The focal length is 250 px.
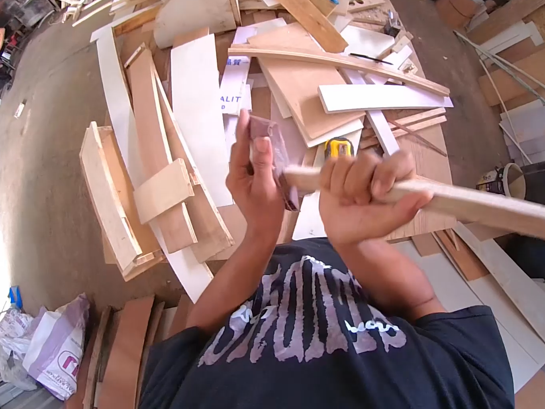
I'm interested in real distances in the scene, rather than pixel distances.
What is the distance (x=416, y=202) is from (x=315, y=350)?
18.5 centimetres

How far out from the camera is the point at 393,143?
650mm

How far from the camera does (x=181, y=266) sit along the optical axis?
0.635 m

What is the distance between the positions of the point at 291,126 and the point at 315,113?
8.2cm

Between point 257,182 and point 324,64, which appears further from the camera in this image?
point 324,64

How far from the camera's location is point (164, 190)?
1.880 feet

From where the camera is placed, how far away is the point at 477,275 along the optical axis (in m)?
0.992

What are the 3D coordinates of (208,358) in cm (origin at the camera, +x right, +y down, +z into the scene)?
(-7.9, 18.2, 24.3)

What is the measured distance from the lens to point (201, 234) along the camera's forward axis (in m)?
0.594

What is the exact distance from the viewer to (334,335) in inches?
9.21

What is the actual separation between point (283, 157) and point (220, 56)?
20.86 inches

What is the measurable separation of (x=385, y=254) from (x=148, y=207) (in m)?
0.573

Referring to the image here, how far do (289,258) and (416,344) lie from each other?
299mm

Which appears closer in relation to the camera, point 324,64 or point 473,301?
point 324,64

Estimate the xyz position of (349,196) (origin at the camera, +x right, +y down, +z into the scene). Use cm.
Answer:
(7.2, -0.7, 22.0)

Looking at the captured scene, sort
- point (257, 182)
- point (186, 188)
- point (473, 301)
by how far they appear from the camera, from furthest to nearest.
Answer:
point (473, 301) > point (186, 188) > point (257, 182)

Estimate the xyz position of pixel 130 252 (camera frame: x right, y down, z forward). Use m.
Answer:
(-0.374, 0.123, 0.557)

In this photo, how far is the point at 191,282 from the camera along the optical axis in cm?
63.7

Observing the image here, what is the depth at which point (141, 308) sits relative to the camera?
1.243 metres

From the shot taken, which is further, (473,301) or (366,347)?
(473,301)

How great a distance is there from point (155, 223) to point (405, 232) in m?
0.734

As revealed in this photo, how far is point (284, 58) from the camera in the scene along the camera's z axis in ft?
2.071

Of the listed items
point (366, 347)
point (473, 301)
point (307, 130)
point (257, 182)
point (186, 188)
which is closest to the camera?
point (366, 347)
